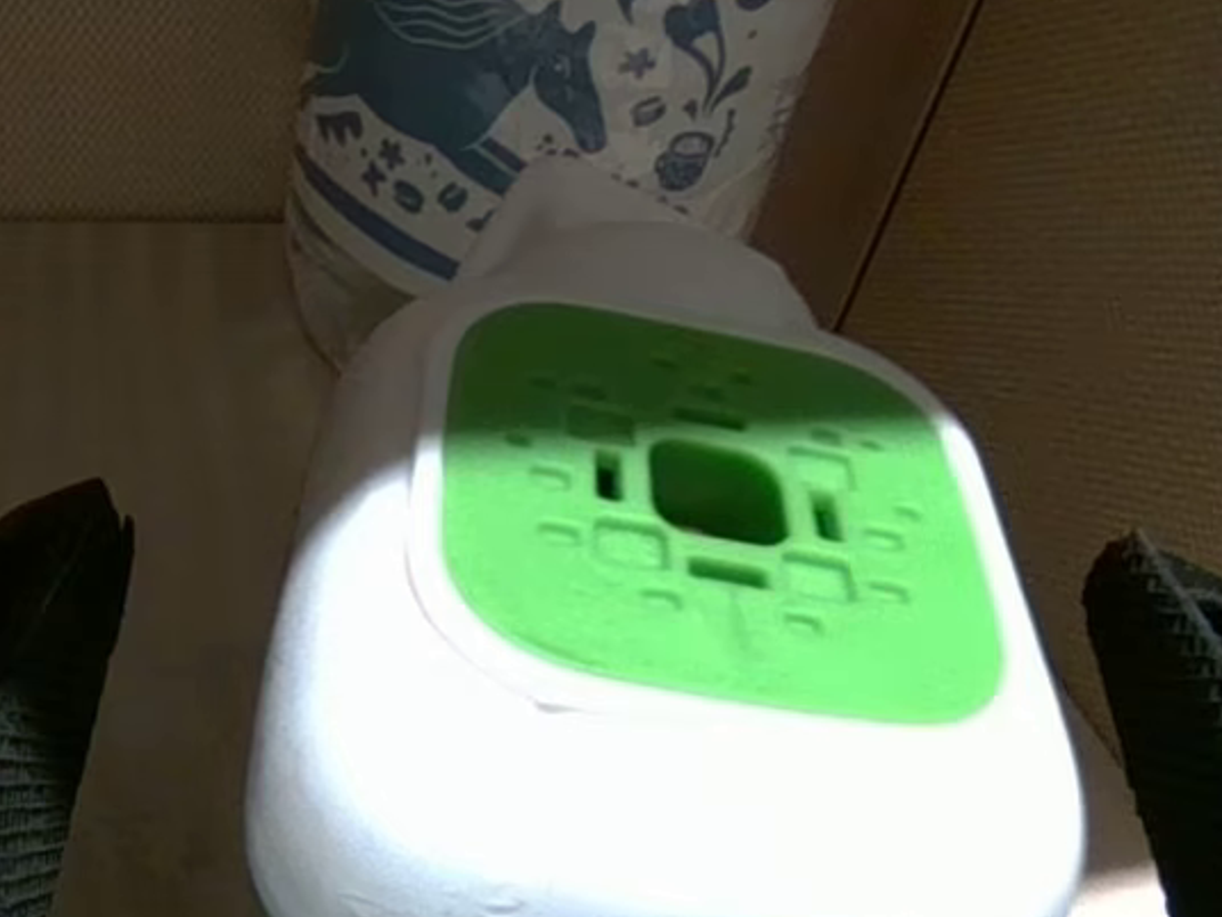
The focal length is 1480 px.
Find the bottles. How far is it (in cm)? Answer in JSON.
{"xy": [527, 35], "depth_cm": 17.1}
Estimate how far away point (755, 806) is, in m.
0.08
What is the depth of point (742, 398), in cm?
9.6
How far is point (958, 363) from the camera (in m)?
0.22
